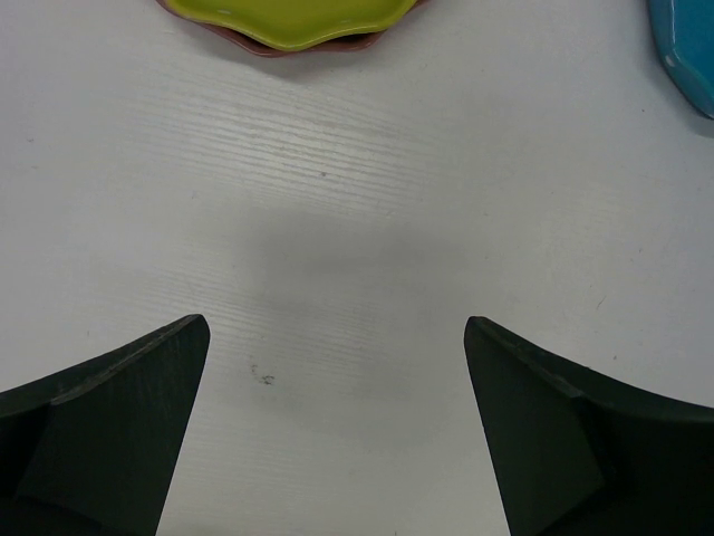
left or right of the gripper, the lime green plate seen at column 286, row 25?
[A] left
[B] right
Answer:
[A]
Approach-axis distance from fingertips to the lime green plate seen at column 286, row 25, please.
[A] 6in
[B] 4in
Answer:
[A]
